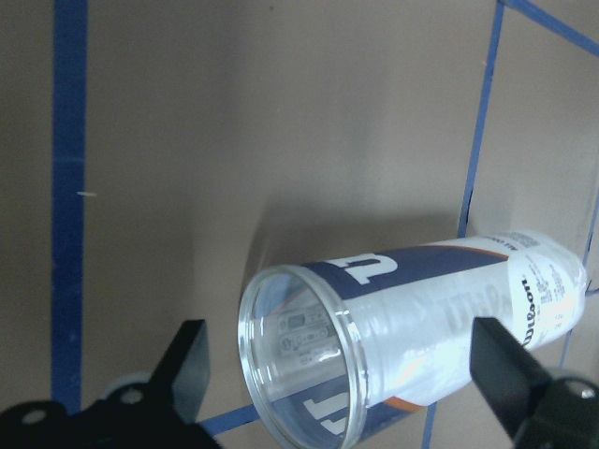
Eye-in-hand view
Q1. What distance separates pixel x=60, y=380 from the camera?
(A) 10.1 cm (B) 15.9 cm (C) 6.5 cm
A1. B

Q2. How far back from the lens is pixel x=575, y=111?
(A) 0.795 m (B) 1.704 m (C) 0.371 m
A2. C

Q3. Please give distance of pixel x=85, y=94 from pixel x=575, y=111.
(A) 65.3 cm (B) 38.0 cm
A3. B

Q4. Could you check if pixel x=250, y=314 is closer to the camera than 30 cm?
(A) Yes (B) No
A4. A

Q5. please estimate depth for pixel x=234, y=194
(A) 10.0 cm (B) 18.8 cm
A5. B

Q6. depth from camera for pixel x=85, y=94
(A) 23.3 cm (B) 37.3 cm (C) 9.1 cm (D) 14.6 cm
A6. D

